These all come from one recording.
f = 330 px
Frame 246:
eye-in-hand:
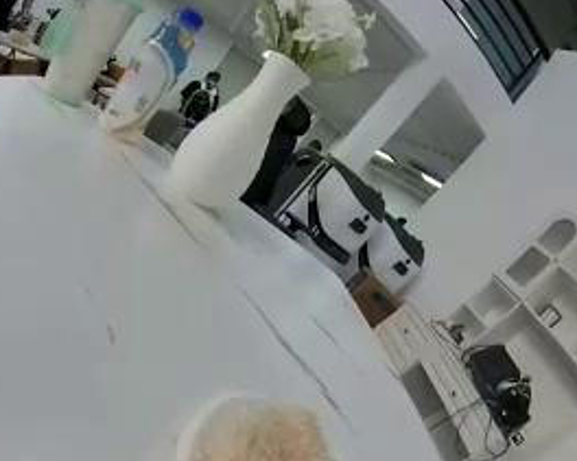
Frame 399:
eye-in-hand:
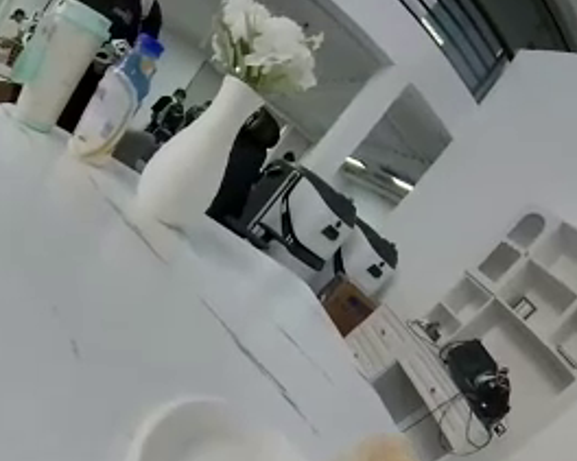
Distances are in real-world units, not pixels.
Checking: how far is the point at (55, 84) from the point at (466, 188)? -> approx. 311.4 centimetres
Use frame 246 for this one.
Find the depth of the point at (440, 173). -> approx. 502.5 centimetres
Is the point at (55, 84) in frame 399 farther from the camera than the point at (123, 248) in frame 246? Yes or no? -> yes
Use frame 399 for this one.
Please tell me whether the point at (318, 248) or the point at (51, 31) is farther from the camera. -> the point at (318, 248)
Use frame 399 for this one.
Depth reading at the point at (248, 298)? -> approx. 41.4 centimetres
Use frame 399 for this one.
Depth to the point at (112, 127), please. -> approx. 42.7 centimetres
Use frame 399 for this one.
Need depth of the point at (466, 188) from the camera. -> approx. 292.1 centimetres
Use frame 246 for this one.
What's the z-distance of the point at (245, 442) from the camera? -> approx. 9.7 centimetres
